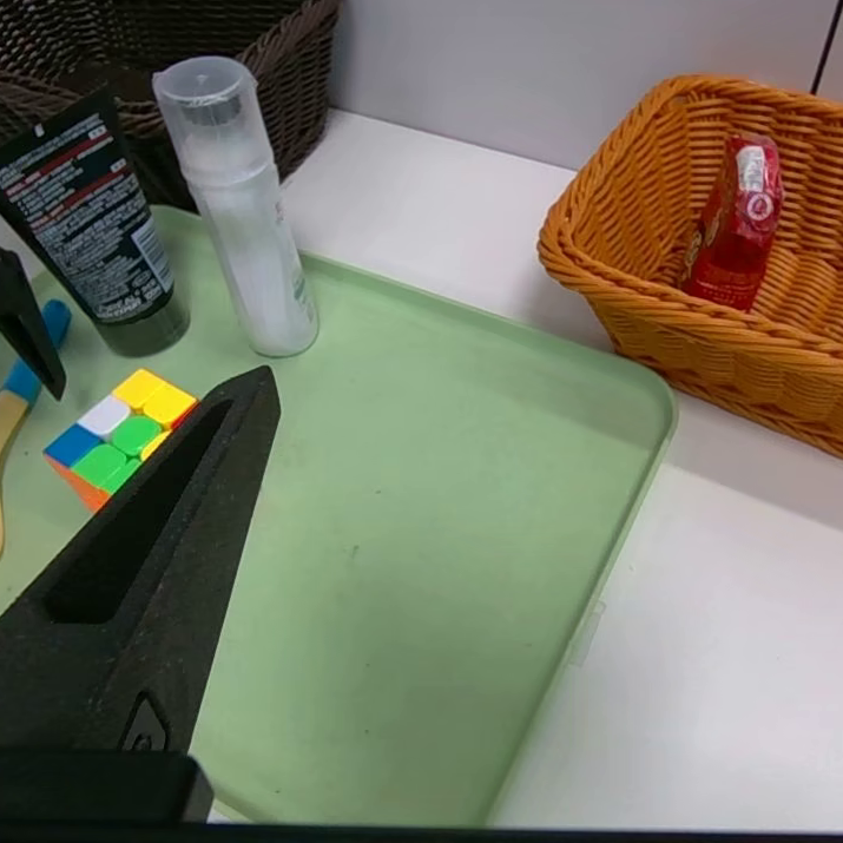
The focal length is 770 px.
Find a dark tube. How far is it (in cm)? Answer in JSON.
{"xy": [87, 229], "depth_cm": 36.9}
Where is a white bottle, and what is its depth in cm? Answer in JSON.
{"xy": [245, 218], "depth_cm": 34.7}
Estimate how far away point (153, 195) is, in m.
0.489
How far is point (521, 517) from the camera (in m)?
0.362
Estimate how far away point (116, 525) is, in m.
0.090
